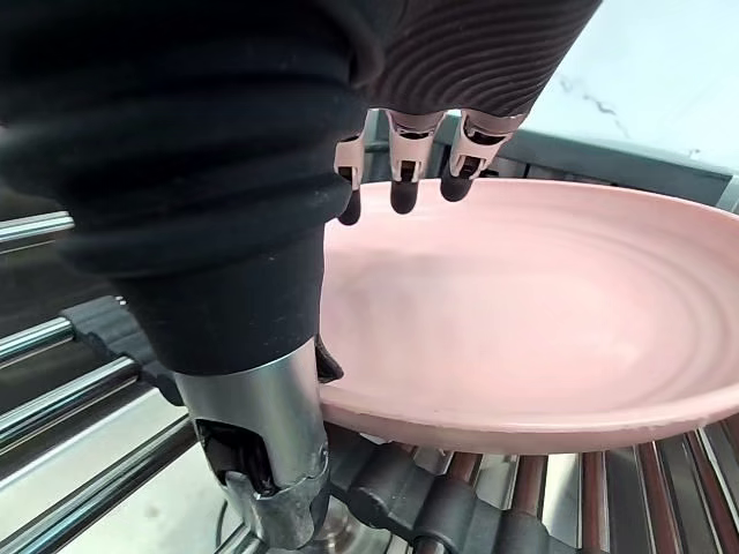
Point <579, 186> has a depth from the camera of 21.6 cm.
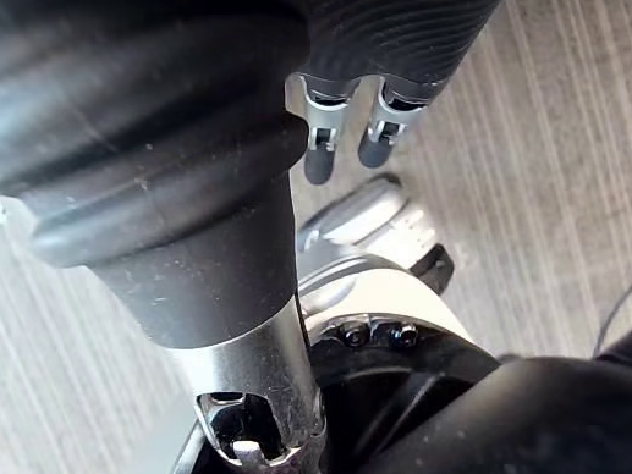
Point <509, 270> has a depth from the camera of 59.4 cm.
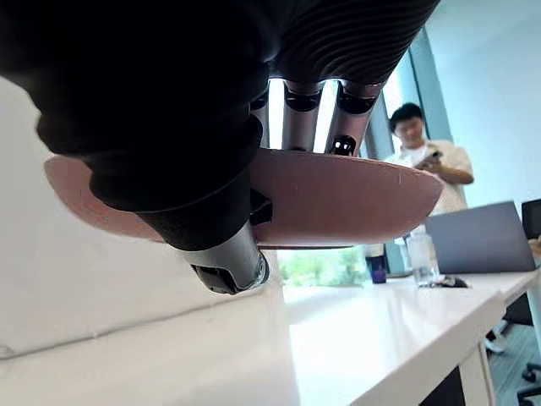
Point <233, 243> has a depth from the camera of 8.9 cm.
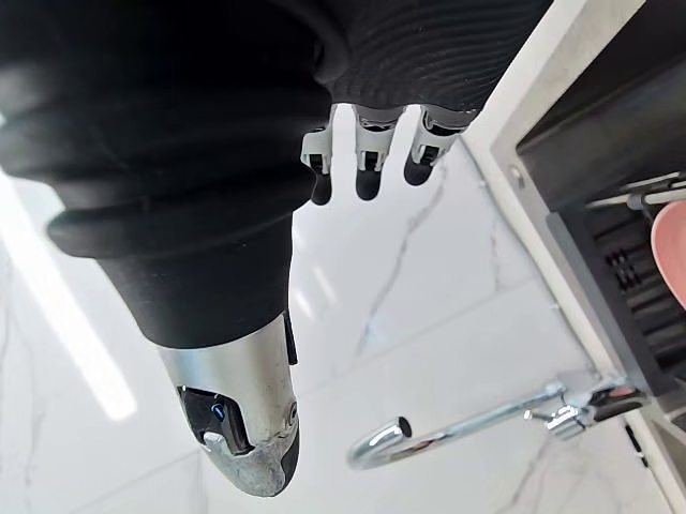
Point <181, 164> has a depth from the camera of 4.9 cm.
